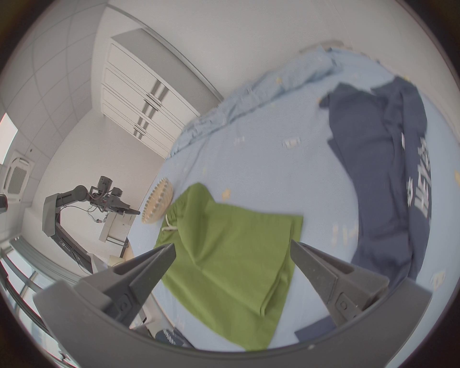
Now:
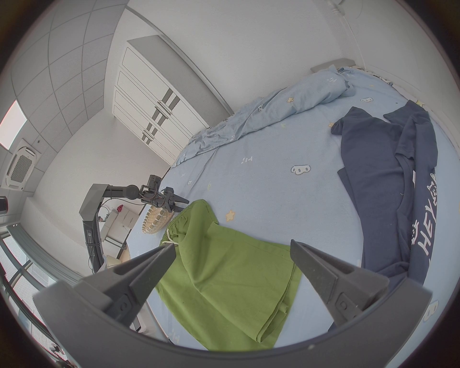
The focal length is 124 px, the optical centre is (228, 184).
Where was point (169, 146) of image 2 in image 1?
[161, 139]
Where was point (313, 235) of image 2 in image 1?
[308, 201]
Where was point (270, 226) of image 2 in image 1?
[265, 198]
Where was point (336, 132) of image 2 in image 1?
[324, 106]
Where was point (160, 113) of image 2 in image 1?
[150, 105]
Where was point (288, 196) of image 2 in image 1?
[280, 168]
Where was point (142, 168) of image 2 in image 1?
[135, 164]
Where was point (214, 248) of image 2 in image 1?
[212, 225]
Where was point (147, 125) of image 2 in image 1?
[137, 120]
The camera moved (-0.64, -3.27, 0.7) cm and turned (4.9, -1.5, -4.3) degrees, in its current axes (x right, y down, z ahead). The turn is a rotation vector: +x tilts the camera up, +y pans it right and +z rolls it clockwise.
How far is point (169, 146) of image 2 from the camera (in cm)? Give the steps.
Match in image 1: (161, 139)
Lens distortion: too large to triangulate
Depth ≈ 197.9 cm
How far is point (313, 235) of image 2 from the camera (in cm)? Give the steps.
Match in image 1: (308, 201)
Lens distortion: too large to triangulate
Depth ≈ 19.4 cm
